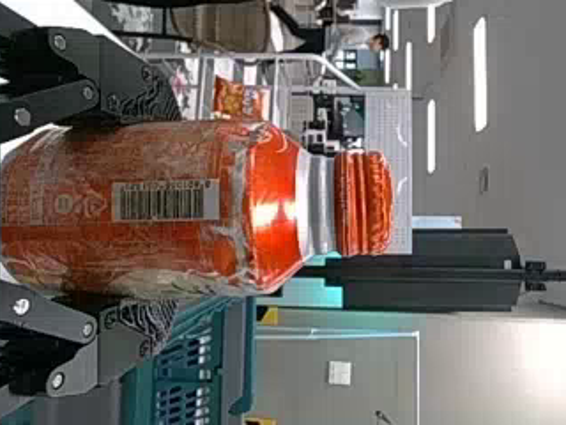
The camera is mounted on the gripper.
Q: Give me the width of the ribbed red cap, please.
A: 2.1cm or so.
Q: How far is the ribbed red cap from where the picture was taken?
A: Maybe 13.7cm.
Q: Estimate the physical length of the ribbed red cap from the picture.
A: Maybe 3.8cm.
